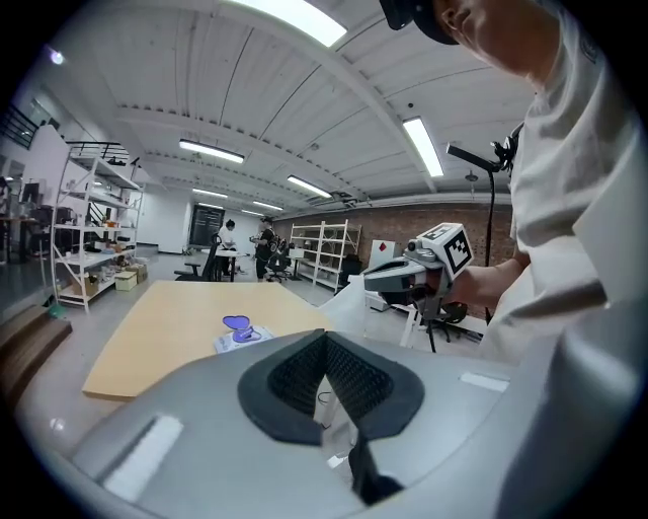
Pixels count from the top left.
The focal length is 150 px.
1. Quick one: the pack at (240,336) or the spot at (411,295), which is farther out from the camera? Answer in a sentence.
Of the spot at (411,295) and the pack at (240,336), the more remote from the camera is the pack at (240,336).
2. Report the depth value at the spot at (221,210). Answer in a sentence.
The camera sees the spot at (221,210) at a depth of 563 centimeters.
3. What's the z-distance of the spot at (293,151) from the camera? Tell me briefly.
The spot at (293,151) sits 269 centimeters from the camera.
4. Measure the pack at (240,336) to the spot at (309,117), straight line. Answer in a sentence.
The Euclidean distance from the pack at (240,336) to the spot at (309,117) measures 261 centimeters.
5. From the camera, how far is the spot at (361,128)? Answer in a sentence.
In camera coordinates, the spot at (361,128) has a depth of 182 centimeters.
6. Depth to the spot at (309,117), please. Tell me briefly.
The camera depth at the spot at (309,117) is 174 centimeters.
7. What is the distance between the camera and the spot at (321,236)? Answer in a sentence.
The distance between the lens and the spot at (321,236) is 492 centimeters.
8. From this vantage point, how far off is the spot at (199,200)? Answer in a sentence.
From the viewpoint of this photo, the spot at (199,200) is 515 centimeters away.
